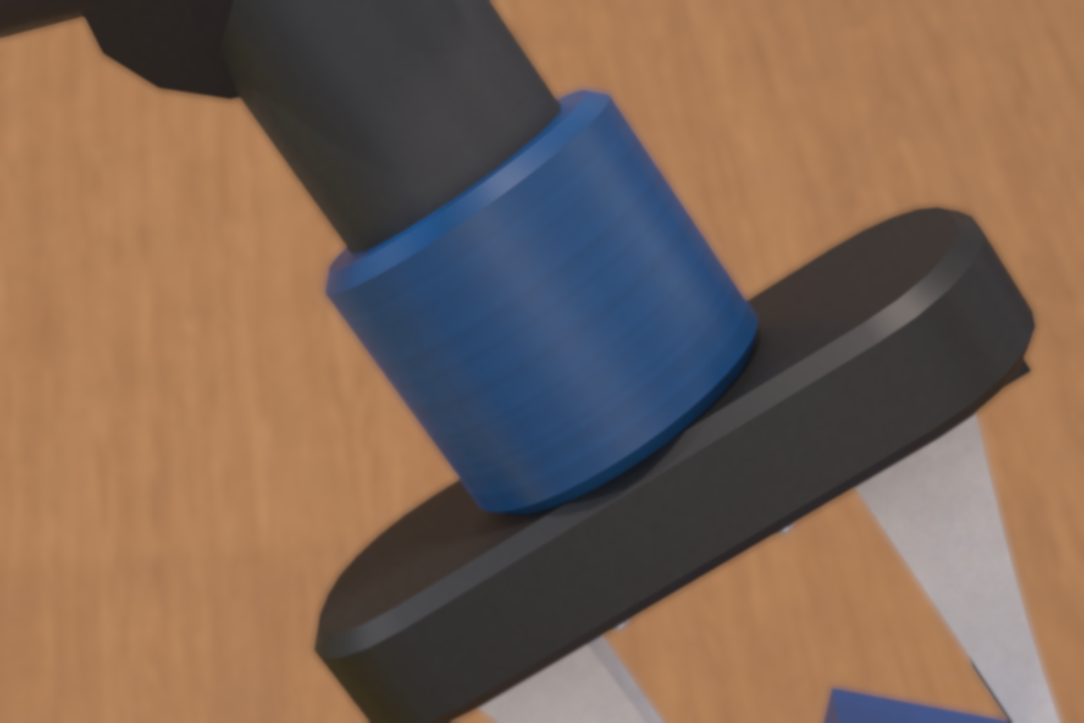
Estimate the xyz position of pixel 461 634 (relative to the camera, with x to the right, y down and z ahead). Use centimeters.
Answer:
(-1.4, 4.8, 30.7)

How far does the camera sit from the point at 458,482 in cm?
35.6

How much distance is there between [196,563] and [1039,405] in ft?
2.573

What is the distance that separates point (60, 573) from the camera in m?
1.445

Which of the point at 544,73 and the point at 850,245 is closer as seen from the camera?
the point at 850,245

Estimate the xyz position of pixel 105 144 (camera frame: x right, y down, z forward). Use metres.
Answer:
(-0.419, -0.209, 1.698)

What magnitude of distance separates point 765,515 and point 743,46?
5.313ft

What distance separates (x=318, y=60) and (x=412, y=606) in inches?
3.75

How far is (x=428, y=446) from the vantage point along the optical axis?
5.090 ft

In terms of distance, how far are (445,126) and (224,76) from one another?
4.0cm

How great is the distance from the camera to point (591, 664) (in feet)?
1.095

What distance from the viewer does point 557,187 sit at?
0.943 ft

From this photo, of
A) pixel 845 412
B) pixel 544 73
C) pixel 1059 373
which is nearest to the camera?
pixel 845 412

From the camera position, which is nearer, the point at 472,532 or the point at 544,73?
the point at 472,532

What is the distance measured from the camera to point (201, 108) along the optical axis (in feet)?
5.696

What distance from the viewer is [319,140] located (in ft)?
0.961

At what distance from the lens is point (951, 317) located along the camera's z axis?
0.289m

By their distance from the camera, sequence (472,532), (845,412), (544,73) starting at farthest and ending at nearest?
(544,73), (472,532), (845,412)

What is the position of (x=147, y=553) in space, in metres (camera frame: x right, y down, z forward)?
(-0.327, 0.159, 1.464)

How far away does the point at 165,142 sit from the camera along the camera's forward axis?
1.708 metres

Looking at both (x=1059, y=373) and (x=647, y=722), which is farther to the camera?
(x=1059, y=373)

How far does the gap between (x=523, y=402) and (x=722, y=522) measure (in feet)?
0.130

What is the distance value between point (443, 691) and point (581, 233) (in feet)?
0.280
